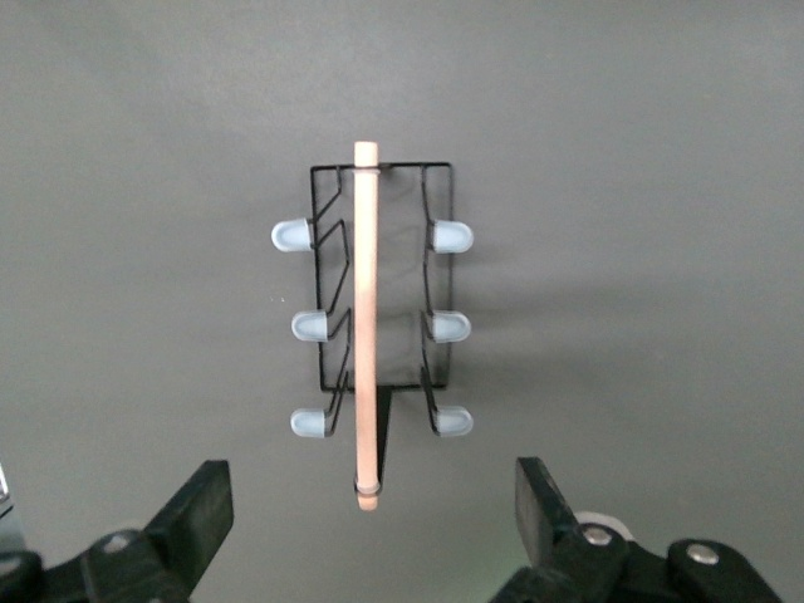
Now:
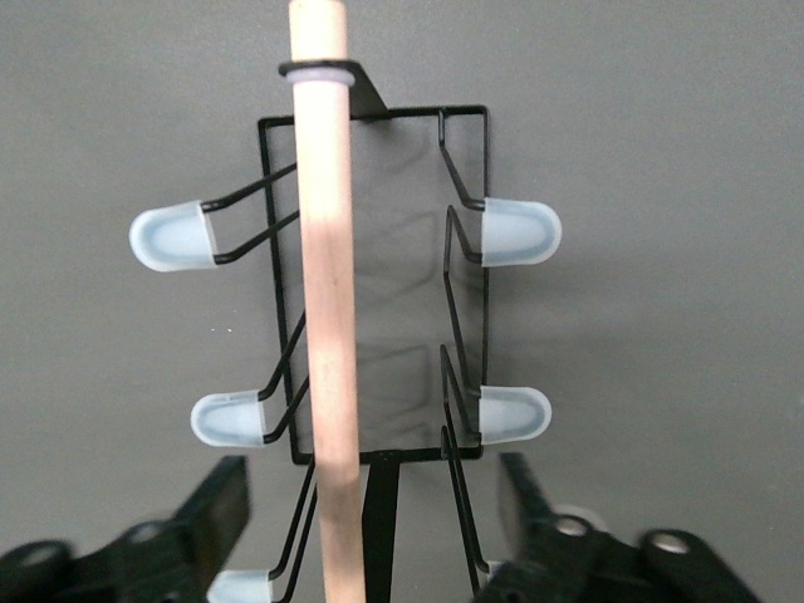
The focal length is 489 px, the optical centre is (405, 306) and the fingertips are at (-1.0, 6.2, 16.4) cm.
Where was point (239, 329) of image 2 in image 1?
[289, 299]
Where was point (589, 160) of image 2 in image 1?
[515, 196]
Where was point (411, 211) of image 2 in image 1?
[403, 225]
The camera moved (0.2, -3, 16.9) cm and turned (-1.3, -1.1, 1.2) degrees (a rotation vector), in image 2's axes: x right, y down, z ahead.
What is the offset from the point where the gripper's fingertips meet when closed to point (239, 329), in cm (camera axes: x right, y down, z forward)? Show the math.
Match in image 1: (289, 299)
Lens distortion: small
With the camera's turn undone = (289, 299) rotated by (1.3, 1.1, -1.2) degrees = (299, 290)
Shift in x = 299 − 239 = 60 px
Pixels from centre = 299 − 405 = -106 px
Depth = (focal length × move right − pixels from centre × move ahead) / shift = (489 × 0.2 − (-106) × 16.9) / 60 = (97.8 − (-1791.4)) / 60 = 1889.2 / 60 = 31.5 cm
Right of the camera = (x − centre x) × depth / focal length = (239 − 405) × 31.5 / 489 = -10.7 cm
Down from the camera = (y − centre y) × depth / focal length = (329 − 306) × 31.5 / 489 = 1.5 cm
Offset = (right, down, depth) − fingertips = (-10.7, 1.5, 31.5) − (-1.0, 6.2, 16.4) = (-9.7, -4.7, 15.1) cm
Between the fingers? no
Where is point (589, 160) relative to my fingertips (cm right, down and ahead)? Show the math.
Match in image 1: (515, 196)
Lens distortion: small
With the camera's turn undone = (515, 196) rotated by (1.3, 1.1, -1.2) degrees = (523, 181)
Shift in x = 523 − 589 = -66 px
Pixels from centre = 523 − 405 = 118 px
Depth = (focal length × move right − pixels from centre × move ahead) / shift = (489 × 0.2 − 118 × 16.9) / (-66) = (97.8 − 1994.2) / (-66) = -1896.4 / (-66) = 28.7 cm
Right of the camera ≈ 10.9 cm
Down from the camera ≈ -8.7 cm
Offset = (right, down, depth) − fingertips = (10.9, -8.7, 28.7) − (-1.0, 6.2, 16.4) = (11.9, -14.9, 12.3) cm
Between the fingers? no
